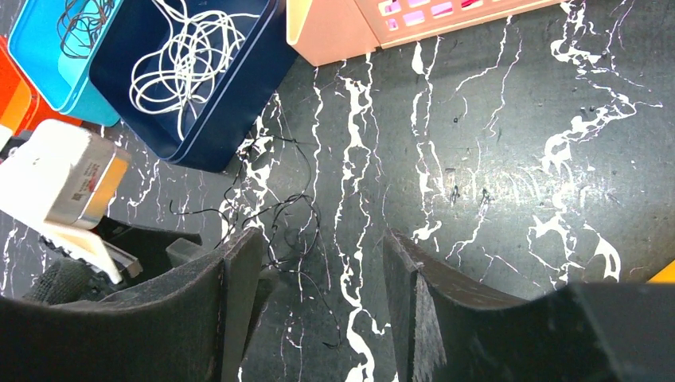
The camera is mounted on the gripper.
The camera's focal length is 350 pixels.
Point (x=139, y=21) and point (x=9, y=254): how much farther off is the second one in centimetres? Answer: Approximately 13.1 cm.
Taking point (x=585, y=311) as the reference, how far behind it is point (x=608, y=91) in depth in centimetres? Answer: About 19.2 cm further away.
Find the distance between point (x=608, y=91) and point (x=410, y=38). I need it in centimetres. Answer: Just about 14.5 cm.
